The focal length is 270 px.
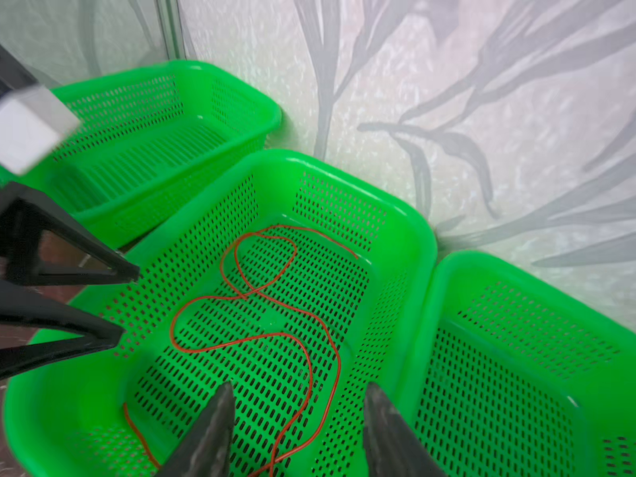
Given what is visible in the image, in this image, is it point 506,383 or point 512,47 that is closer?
point 512,47

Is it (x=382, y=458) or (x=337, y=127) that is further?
(x=337, y=127)

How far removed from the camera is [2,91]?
3.71 inches

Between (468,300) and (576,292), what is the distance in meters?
0.118

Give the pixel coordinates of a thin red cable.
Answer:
(335, 363)

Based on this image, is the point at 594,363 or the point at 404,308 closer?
the point at 404,308

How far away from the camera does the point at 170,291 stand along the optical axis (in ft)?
0.947

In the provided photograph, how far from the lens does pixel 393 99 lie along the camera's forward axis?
0.357m

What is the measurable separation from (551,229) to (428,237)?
130 mm

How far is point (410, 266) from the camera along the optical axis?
32.8 cm

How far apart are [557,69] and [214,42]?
1.700ft

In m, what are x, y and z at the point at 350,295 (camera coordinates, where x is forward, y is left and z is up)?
(0.374, -0.043, -0.073)

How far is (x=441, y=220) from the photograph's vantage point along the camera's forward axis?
1.307 feet

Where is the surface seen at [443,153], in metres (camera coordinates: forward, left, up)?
(0.353, -0.156, 0.099)

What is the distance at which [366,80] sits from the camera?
365 mm

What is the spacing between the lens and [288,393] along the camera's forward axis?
28.8cm

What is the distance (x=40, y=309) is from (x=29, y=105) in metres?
0.088

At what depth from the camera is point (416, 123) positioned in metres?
0.355
